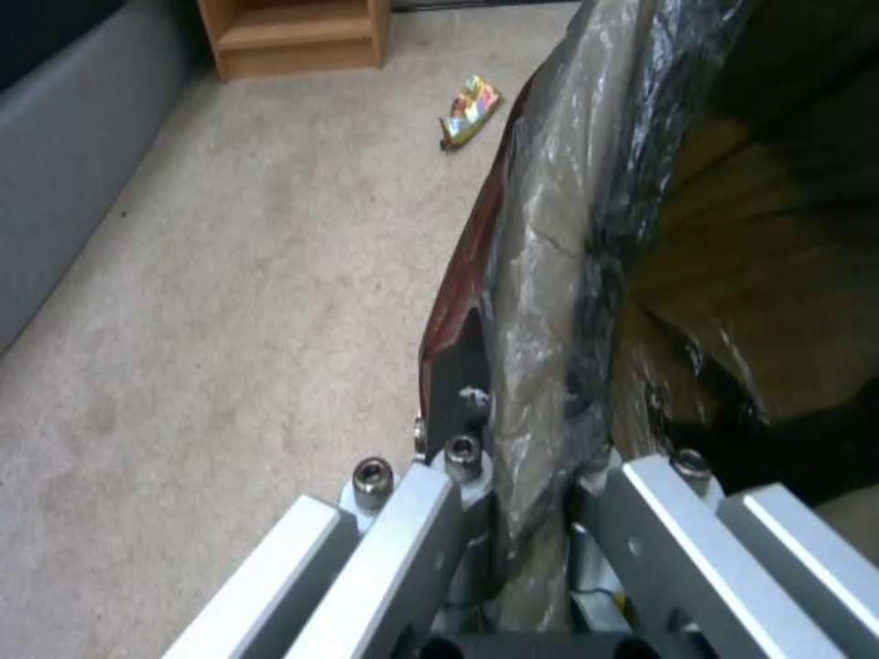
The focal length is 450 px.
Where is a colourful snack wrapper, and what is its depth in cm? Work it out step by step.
Pixel: (477, 99)
Edges: (451, 106), (480, 127)
Size in pixels = √((480 - 451)² + (127 - 106)²) = 36 px
Real size ≈ 6.7 cm
Distance from the camera = focal length · real size / size in pixels = 450 · 6.7 / 36 = 83.8 cm
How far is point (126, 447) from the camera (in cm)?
51.8
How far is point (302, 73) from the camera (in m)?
1.084
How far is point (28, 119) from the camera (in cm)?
62.9
